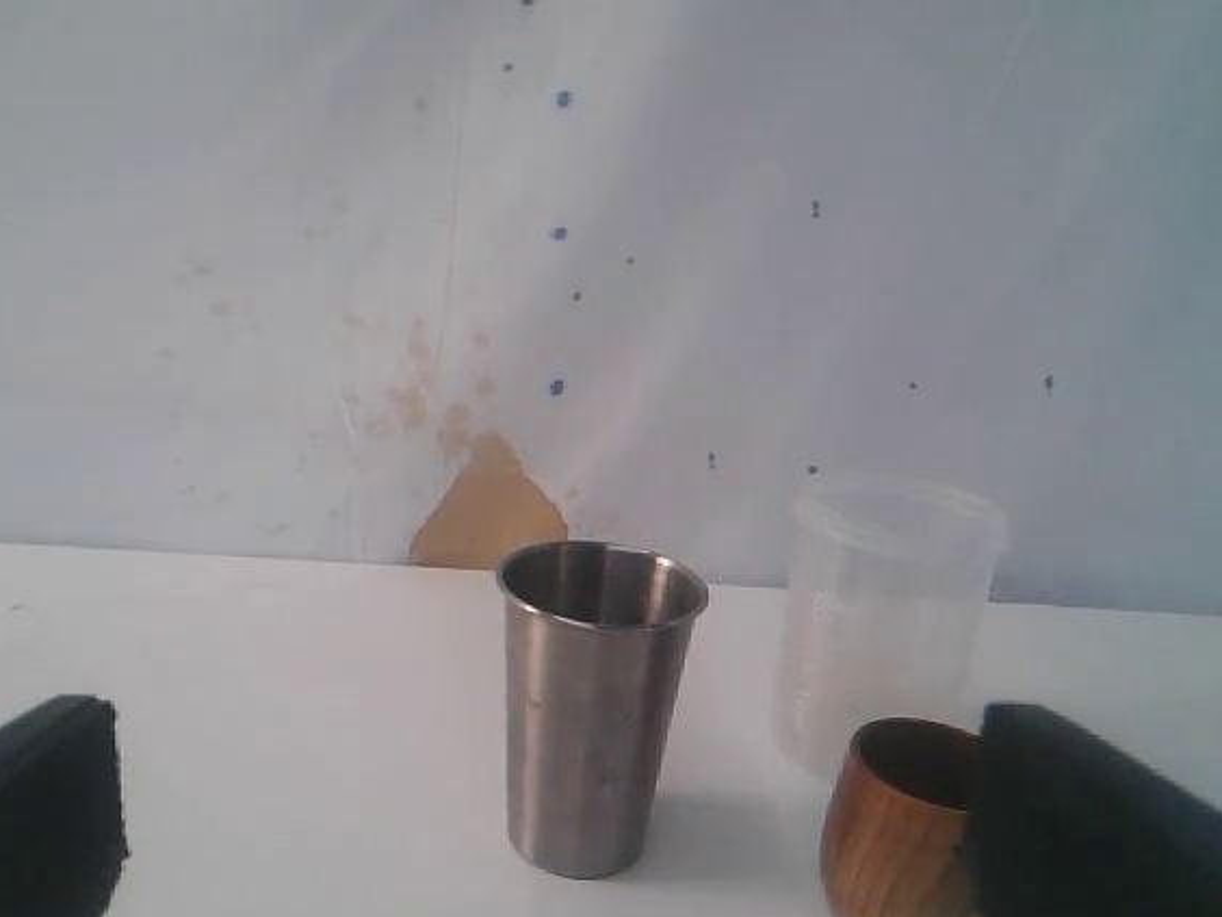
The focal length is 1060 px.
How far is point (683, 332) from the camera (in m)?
0.72
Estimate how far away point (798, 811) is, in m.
0.51
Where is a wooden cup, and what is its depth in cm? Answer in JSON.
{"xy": [898, 846], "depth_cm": 39.1}
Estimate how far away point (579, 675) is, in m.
0.41
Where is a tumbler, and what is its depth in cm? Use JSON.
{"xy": [594, 705], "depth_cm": 41.2}
